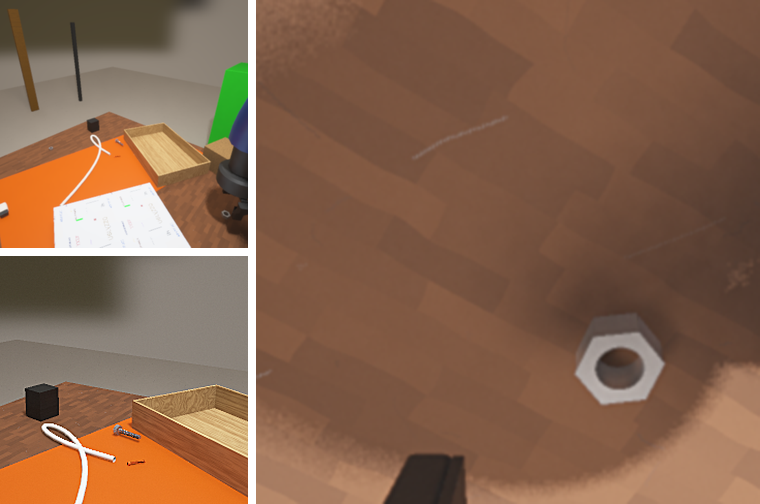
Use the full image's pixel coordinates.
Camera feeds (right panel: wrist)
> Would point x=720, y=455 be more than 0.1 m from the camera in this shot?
yep
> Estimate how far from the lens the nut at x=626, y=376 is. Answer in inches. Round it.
~6 in
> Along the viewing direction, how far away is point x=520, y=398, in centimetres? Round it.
~16 cm
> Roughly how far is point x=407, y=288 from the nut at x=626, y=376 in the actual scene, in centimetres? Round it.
~5 cm
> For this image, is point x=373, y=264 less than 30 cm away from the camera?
yep
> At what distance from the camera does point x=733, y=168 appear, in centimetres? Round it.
~13 cm
